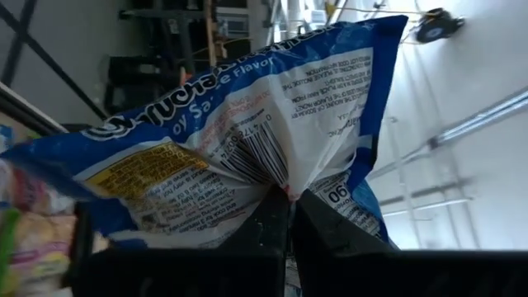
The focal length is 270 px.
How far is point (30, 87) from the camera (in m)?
1.554
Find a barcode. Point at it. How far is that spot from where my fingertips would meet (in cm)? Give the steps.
Where the fingertips would meet: at (290, 197), depth ≈ 11.0 cm
Barcode: at (256, 160), depth ≈ 10.3 cm
Forward = object depth - fingertip depth = 10.3 - 11.0 = -0.7 cm
Right of the fingertips ≈ -1.4 cm
Down from the fingertips ≈ -1.5 cm
Straight-line distance = sqrt(forward^2 + right^2 + down^2) = sqrt((-0.7)^2 + (-1.4)^2 + (-1.5)^2) = 2.2 cm
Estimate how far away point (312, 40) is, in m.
0.111
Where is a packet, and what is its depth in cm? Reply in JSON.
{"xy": [268, 122], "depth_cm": 10.2}
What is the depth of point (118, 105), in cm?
264.7
